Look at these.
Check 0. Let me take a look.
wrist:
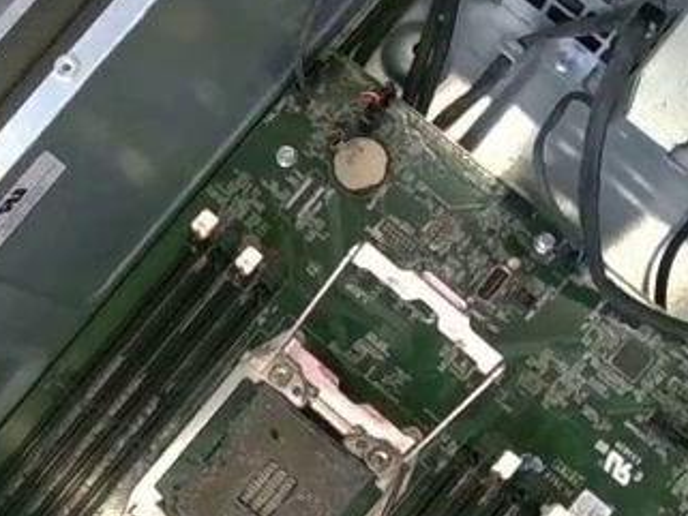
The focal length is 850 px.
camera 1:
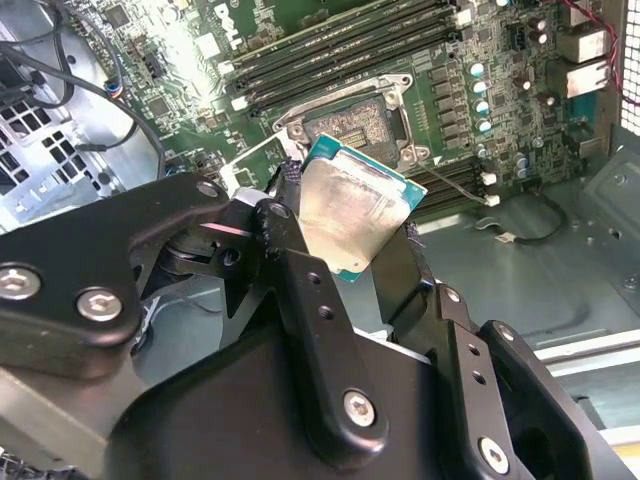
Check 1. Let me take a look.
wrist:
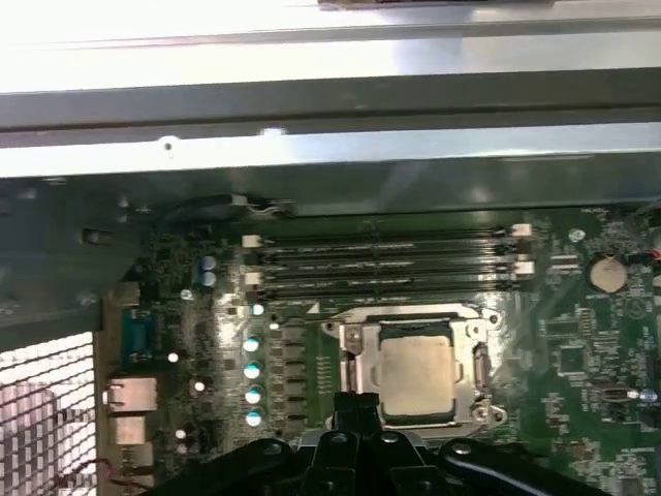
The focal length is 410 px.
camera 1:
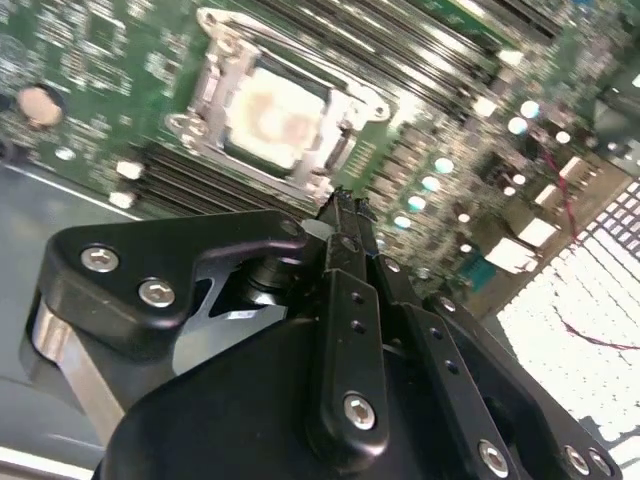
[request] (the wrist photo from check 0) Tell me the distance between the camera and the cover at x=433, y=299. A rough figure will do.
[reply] 12 in
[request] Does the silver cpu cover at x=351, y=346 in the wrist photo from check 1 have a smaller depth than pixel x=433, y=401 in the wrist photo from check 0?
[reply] yep
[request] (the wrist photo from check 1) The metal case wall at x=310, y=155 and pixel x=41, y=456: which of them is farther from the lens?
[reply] pixel x=41, y=456
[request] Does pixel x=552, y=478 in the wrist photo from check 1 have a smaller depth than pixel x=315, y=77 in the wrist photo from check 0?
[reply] yep
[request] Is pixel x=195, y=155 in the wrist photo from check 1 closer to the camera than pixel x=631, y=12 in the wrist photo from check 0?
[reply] yep
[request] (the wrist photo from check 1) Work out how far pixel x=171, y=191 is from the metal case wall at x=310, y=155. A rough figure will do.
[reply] 4 in
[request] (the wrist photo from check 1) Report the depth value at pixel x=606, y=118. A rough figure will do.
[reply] 4 in
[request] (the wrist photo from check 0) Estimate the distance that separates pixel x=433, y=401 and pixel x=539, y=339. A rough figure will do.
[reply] 2 in
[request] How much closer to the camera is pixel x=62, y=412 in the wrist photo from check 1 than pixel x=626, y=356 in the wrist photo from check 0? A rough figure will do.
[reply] 5 in
